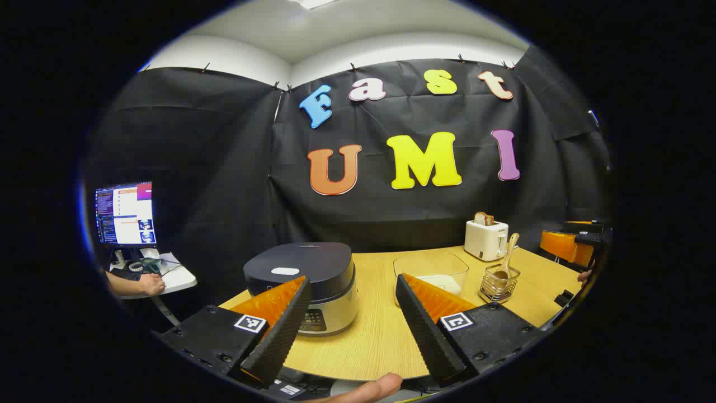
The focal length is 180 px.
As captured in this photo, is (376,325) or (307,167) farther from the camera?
(307,167)

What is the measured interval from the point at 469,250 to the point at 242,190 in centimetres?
118.0

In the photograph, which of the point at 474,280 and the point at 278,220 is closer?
the point at 474,280

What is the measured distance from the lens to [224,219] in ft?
2.436

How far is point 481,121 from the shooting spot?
0.627 metres

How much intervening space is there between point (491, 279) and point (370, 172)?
0.702 metres

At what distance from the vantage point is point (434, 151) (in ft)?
2.383

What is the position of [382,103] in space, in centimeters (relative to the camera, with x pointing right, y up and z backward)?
(13.8, 60.2, -79.2)

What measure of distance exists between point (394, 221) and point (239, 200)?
82.7 cm

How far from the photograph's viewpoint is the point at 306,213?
2.975 ft

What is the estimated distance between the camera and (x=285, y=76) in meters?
1.015

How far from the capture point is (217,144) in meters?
0.690

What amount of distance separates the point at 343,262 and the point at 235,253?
83.0cm

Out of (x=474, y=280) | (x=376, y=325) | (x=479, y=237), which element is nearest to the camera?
(x=376, y=325)

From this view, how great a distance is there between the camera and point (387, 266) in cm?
64.2

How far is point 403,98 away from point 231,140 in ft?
3.229

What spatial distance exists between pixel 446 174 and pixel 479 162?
19.1 centimetres

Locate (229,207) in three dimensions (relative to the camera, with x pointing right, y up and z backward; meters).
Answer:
(-0.681, -0.027, -0.771)

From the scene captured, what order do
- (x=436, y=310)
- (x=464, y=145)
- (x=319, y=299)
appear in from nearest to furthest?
(x=436, y=310) → (x=319, y=299) → (x=464, y=145)

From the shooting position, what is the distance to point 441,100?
2.255 feet

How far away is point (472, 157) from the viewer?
66.9 centimetres

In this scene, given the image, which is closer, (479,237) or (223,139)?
(479,237)

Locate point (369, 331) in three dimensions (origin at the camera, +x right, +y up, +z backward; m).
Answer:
(0.025, -0.291, -0.266)
